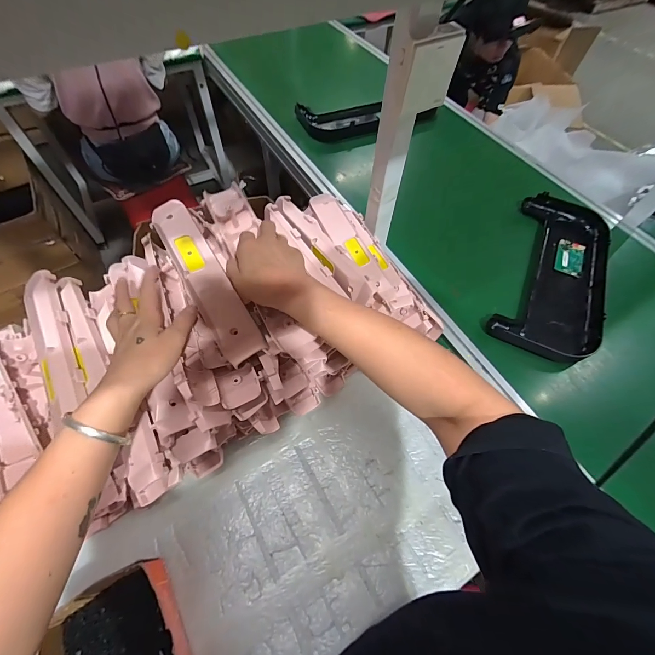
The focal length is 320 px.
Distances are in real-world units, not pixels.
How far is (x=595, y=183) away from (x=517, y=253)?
0.692 m

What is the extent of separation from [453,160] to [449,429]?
109.8 centimetres

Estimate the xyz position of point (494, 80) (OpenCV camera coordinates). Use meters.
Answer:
(0.706, -1.041, 1.368)

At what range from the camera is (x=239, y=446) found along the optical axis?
55.8cm

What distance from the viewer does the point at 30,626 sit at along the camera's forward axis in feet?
0.661

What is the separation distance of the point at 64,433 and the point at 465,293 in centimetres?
84.4

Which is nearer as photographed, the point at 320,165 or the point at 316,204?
the point at 316,204

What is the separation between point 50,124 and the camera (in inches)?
66.90

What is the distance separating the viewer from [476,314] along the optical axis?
0.800m

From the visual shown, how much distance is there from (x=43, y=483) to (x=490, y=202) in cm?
117.0

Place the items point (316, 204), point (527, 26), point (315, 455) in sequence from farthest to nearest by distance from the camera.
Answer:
point (527, 26)
point (316, 204)
point (315, 455)

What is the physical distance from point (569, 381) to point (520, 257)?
13.95 inches

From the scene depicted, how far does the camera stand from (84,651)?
408mm

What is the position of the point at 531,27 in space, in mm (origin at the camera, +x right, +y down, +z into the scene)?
(673, -991, 1070)

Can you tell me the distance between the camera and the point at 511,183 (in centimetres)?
94.9

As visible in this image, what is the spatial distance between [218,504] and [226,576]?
0.311 feet

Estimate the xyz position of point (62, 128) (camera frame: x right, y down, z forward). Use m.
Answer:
(-1.422, -1.064, 1.737)

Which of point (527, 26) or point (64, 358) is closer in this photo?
point (64, 358)

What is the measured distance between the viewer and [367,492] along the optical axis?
0.530m

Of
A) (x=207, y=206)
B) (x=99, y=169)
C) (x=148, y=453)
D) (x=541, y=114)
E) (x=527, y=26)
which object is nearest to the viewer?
(x=148, y=453)

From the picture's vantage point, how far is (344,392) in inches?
23.54

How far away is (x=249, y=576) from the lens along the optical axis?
46.8 cm

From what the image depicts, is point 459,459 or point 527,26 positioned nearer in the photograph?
point 459,459
